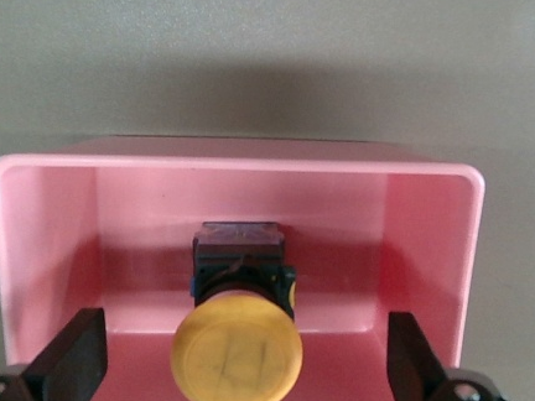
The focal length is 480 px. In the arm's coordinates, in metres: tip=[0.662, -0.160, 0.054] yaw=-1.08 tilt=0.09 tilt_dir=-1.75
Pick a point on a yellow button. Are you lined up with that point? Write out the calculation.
Yellow button: at (237, 355)
Where the gripper would land: (251, 323)
Error right in the picture ≈ -0.004 m
Error up in the picture ≈ 0.005 m (measured parallel to the ground, though from here the point appears below the landing spot)
Picture right, in the arm's axes = (cos(yaw), sin(yaw)) = (cos(-1.08), sin(-1.08)) = (0.471, -0.882)
Picture up, in the arm's axes = (-sin(yaw), cos(yaw)) = (0.882, 0.471)
Move = error right · picture right + error up · picture up = -0.004 · (0.471, -0.882) + 0.005 · (0.882, 0.471) = (0.003, 0.006) m
Goal = tip + move = (0.662, -0.160) + (0.003, 0.006) = (0.665, -0.154) m
Distance to move = √(0.003² + 0.006²) = 0.007 m
Lined up (within 0.02 m)? 0.007 < 0.02, so yes
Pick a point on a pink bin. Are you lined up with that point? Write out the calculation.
Pink bin: at (229, 165)
Where the gripper would land: (251, 323)
Error right in the picture ≈ -0.004 m
Error up in the picture ≈ 0.058 m
Picture right, in the arm's axes = (cos(yaw), sin(yaw)) = (cos(-1.08), sin(-1.08)) = (0.471, -0.882)
Picture up, in the arm's axes = (-sin(yaw), cos(yaw)) = (0.882, 0.471)
Move = error right · picture right + error up · picture up = -0.004 · (0.471, -0.882) + 0.058 · (0.882, 0.471) = (0.049, 0.031) m
Goal = tip + move = (0.662, -0.160) + (0.049, 0.031) = (0.711, -0.129) m
Distance to move = √(0.049² + 0.031²) = 0.058 m
Lined up (within 0.02 m)? 0.058 ≥ 0.02, so no
